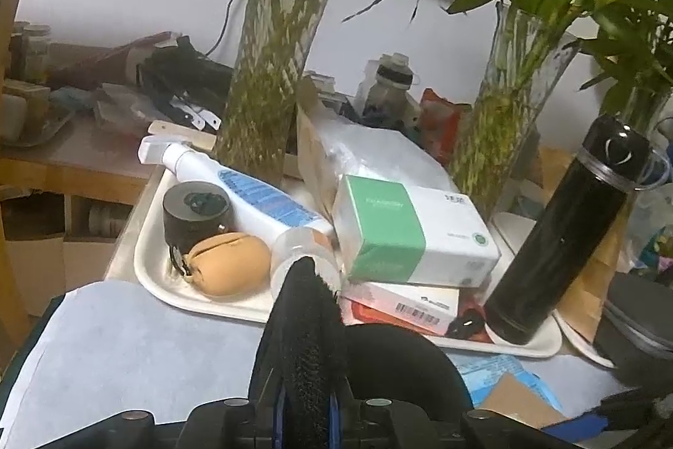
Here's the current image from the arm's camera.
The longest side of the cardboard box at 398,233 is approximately 0.14 metres.
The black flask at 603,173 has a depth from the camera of 0.33 metres.
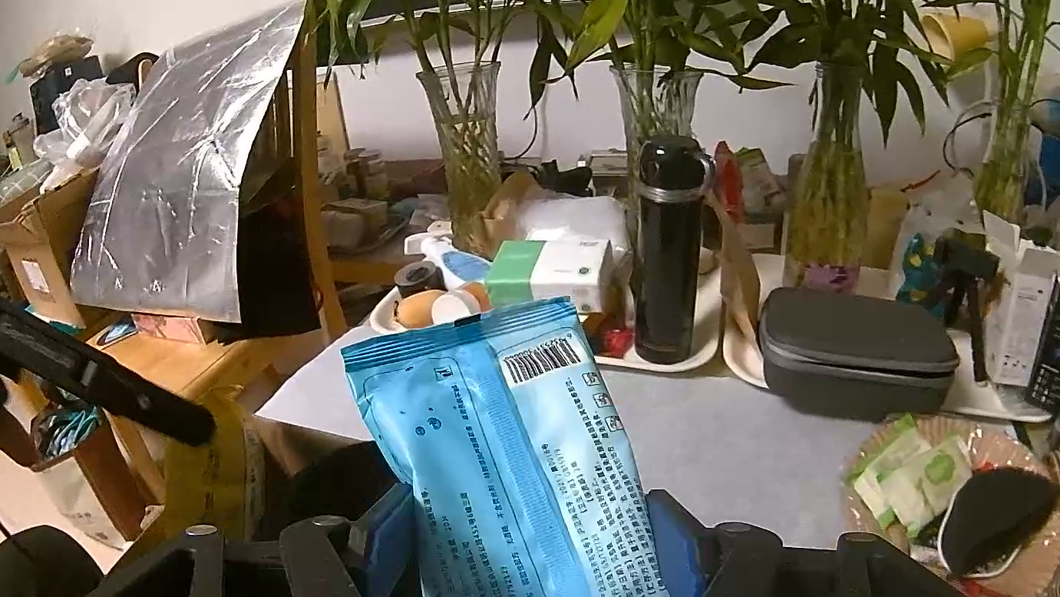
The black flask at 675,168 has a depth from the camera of 0.49 metres.
